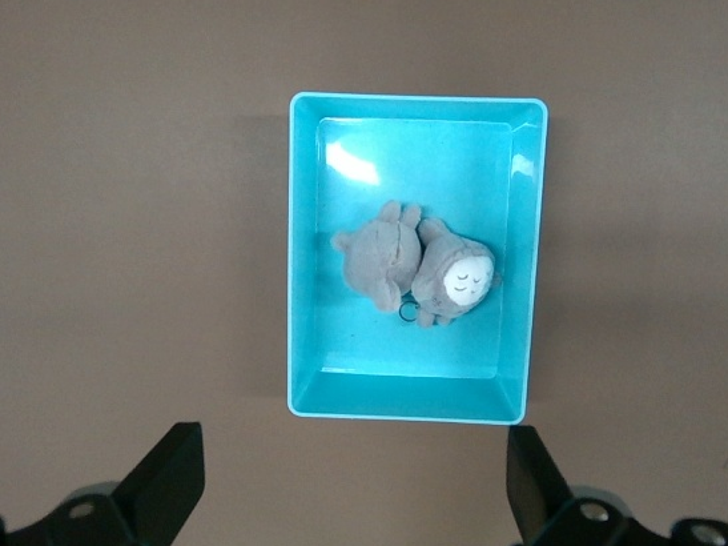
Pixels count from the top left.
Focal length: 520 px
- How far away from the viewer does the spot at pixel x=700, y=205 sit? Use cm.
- 56.6 cm
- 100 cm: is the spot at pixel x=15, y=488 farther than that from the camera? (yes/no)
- no
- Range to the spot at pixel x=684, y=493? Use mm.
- 624 mm
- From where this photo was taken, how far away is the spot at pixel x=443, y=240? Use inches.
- 21.4 in
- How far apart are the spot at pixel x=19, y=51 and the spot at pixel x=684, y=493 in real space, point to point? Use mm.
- 947 mm
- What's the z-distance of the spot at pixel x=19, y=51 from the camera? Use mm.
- 590 mm
